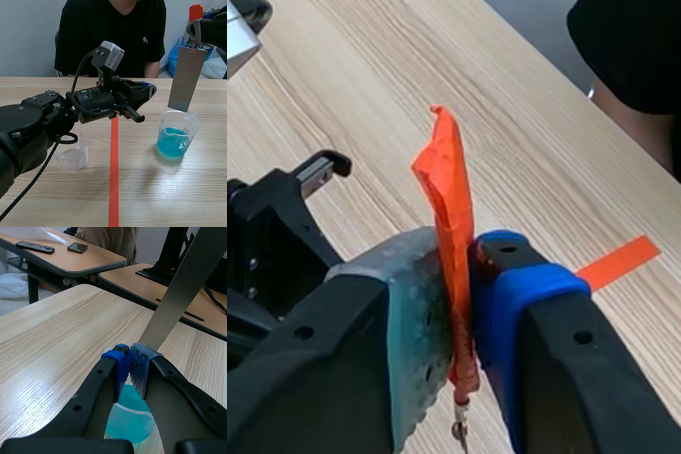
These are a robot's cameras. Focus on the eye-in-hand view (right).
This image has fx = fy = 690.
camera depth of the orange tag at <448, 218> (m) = 0.112
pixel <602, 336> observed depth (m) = 0.088
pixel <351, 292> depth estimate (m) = 0.100
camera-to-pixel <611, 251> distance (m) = 0.502
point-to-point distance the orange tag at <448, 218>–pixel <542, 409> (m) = 0.035
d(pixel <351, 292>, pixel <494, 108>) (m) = 0.502
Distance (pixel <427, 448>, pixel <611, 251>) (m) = 0.198
